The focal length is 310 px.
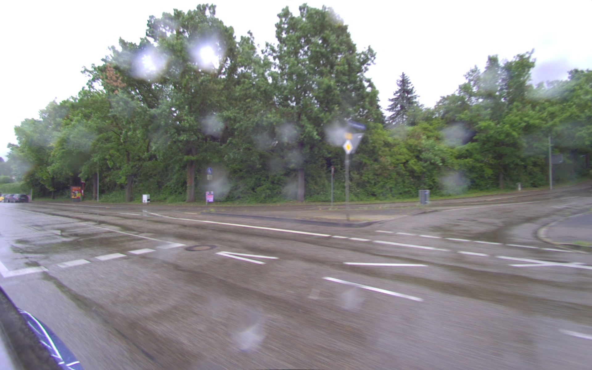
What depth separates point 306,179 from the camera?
2710 centimetres

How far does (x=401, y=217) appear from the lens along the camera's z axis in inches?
566

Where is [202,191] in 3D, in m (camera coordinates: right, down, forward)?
(-9.30, 0.72, 32.11)

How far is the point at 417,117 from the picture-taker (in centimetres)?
4236

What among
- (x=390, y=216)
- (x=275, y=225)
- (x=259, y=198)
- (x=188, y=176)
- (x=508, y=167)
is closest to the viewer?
(x=275, y=225)

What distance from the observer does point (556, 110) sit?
2958cm

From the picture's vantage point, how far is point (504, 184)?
32.3 metres

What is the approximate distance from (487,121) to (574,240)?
25199mm

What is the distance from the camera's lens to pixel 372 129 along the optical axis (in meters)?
27.6

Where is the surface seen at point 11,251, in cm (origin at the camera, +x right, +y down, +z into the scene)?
(-718, 169, 789)

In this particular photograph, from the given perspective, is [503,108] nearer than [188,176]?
No

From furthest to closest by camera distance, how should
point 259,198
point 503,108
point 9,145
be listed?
point 9,145 > point 503,108 > point 259,198

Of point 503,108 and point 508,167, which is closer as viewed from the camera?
point 503,108

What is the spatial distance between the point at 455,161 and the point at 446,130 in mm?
5886

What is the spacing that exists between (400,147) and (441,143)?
626 cm

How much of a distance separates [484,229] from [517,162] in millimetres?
23967

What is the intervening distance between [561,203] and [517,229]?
8.59 feet

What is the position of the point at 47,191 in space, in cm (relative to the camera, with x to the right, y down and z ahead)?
(-4524, 127, 5707)

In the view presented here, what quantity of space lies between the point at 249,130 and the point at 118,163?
66.8 ft

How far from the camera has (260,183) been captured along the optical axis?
93.7 feet

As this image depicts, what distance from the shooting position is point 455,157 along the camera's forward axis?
28.7 metres

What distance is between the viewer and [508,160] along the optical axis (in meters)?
29.4

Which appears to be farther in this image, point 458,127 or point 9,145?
point 9,145
